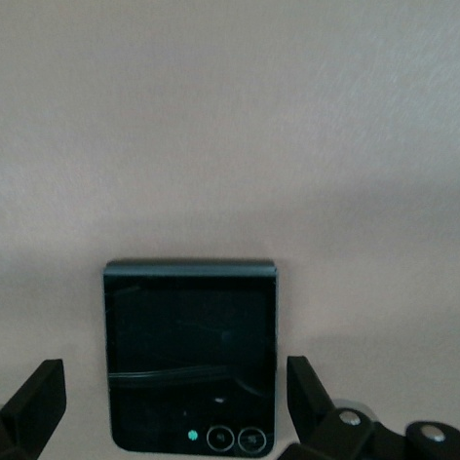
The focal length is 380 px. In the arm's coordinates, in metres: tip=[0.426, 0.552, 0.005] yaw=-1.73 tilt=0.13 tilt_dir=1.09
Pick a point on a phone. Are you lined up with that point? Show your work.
Phone: at (191, 324)
Spot straight below the gripper: (176, 364)
Offset right in the picture ≈ 0.009 m
Offset up in the picture ≈ 0.022 m
Picture right, in the arm's axes = (cos(yaw), sin(yaw)) = (cos(-1.73), sin(-1.73)) = (-0.159, -0.987)
Picture up, in the arm's axes = (-sin(yaw), cos(yaw)) = (0.987, -0.159)
Move = offset right · picture right + offset up · picture up = 0.009 · (-0.159, -0.987) + 0.022 · (0.987, -0.159) = (0.020, -0.012) m
Goal = tip + move = (0.426, 0.552) + (0.020, -0.012) = (0.446, 0.540) m
Distance to move = √(0.020² + (-0.012)²) = 0.023 m
Lined up (within 0.02 m)? 0.023 ≥ 0.02, so no
